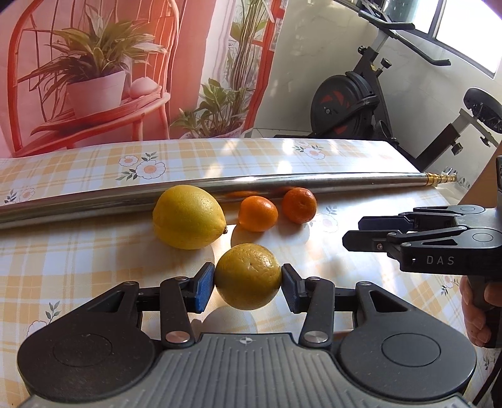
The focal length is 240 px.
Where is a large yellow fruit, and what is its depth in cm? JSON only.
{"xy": [189, 218], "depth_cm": 17.8}
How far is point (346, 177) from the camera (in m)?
0.30
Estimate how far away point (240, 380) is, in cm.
4.3
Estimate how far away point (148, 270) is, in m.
0.19
